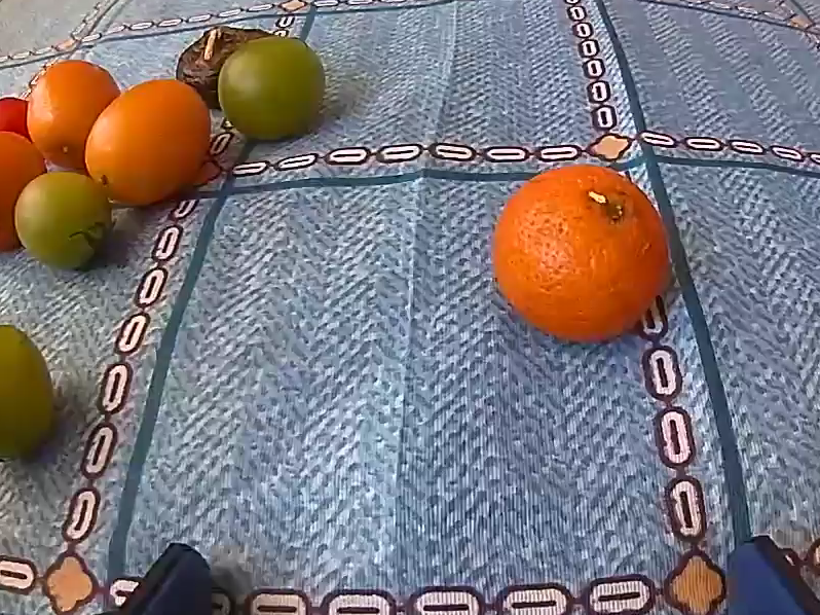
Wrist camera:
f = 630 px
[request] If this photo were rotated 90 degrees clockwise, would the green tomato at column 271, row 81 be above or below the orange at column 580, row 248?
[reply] above
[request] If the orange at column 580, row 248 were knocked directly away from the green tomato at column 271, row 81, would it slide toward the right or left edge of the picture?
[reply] right
